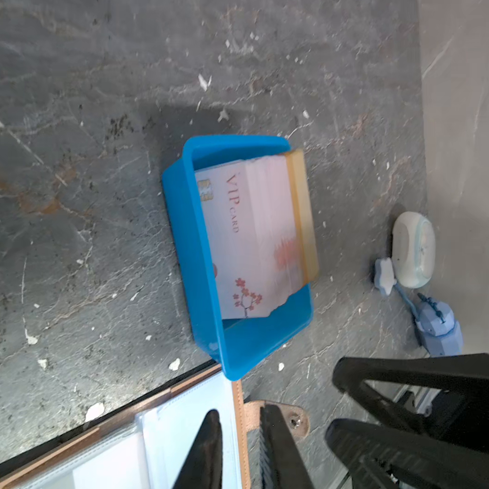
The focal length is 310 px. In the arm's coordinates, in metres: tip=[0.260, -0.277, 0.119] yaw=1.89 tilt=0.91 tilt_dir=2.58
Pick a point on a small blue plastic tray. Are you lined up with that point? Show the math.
Small blue plastic tray: at (179, 228)
Spot straight below the gripper: (109, 362)
Gap right in the picture ≈ 0.032 m
Gap up in the picture ≈ 0.069 m
Picture right, in the arm's axes = (cos(yaw), sin(yaw)) = (cos(1.89), sin(1.89)) = (-0.314, 0.949)
Picture up, in the arm's axes = (-sin(yaw), cos(yaw)) = (-0.949, -0.314)
Move = gap right × picture right + gap up × picture up = 0.032 × (-0.314, 0.949) + 0.069 × (-0.949, -0.314) = (-0.076, 0.009) m
Goal = tip + move = (0.260, -0.277) + (-0.076, 0.009) = (0.184, -0.268) m
Length of the move = √((-0.076)² + 0.009²) = 0.077 m
Lined up (within 0.02 m)? 0.077 ≥ 0.02, so no
